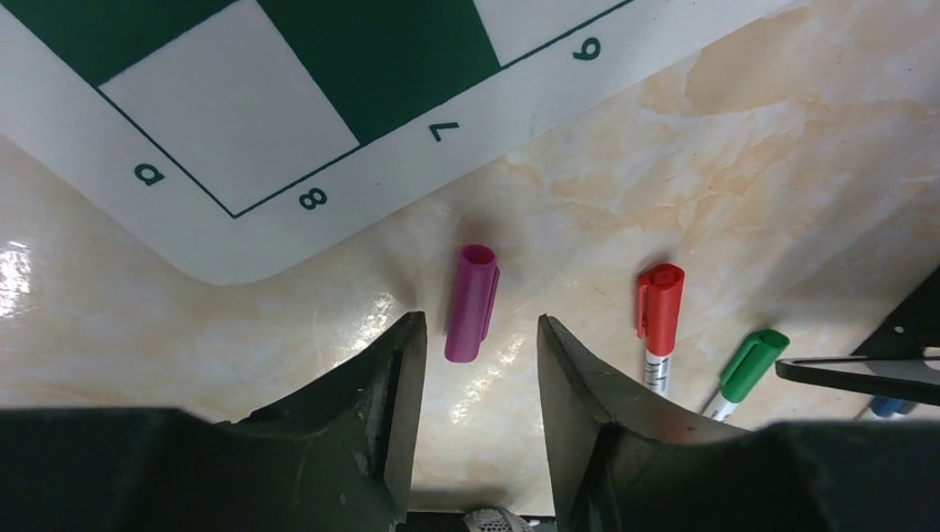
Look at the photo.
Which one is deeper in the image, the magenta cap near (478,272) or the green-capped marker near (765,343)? Between the green-capped marker near (765,343) and the magenta cap near (478,272), the object deeper in the scene is the green-capped marker.
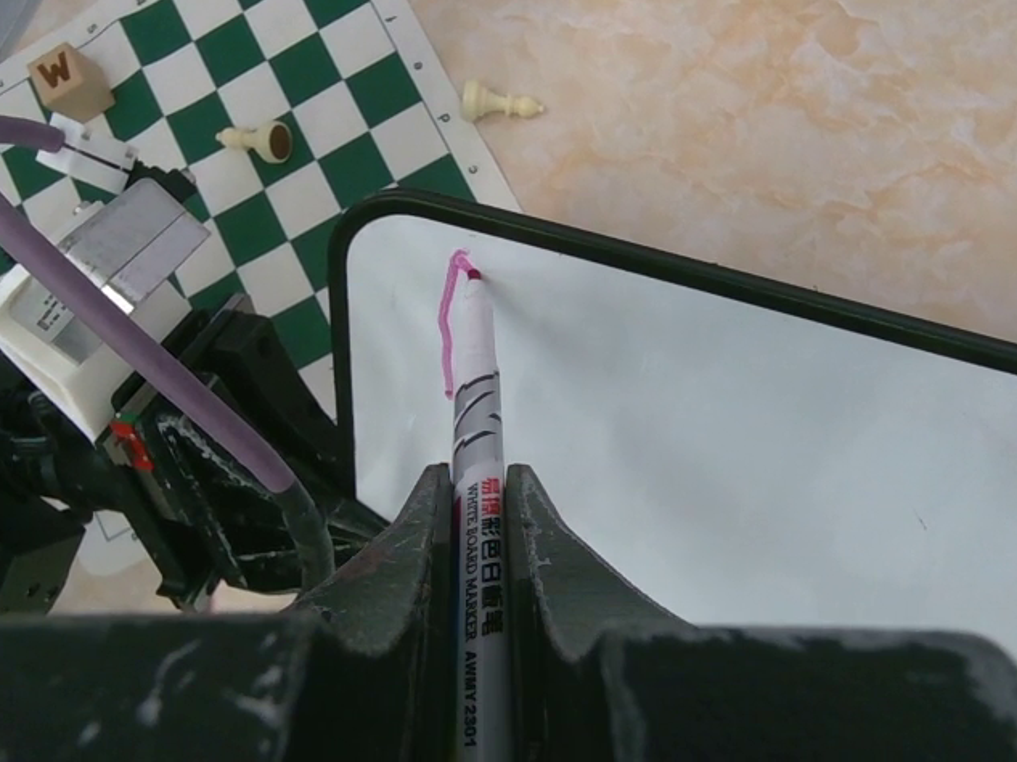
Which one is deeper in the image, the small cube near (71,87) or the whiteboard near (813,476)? Between the whiteboard near (813,476) and the small cube near (71,87), the object deeper in the scene is the small cube.
